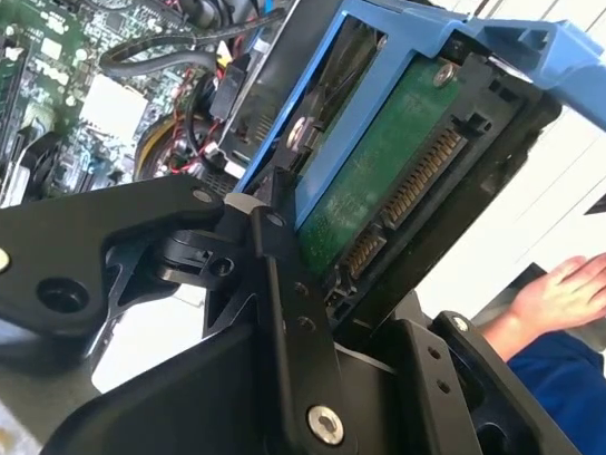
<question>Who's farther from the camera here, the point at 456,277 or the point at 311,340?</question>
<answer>the point at 456,277</answer>
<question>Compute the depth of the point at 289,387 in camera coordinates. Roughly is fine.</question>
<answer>0.07 m</answer>
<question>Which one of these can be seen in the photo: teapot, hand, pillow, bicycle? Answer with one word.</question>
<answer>Hand</answer>
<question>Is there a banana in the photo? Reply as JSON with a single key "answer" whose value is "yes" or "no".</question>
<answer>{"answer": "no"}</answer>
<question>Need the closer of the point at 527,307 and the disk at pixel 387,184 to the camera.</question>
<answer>the disk at pixel 387,184</answer>
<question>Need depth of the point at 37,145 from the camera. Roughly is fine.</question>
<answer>0.34 m</answer>
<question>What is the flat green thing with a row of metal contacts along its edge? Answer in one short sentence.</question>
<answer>It is a circuit board.</answer>
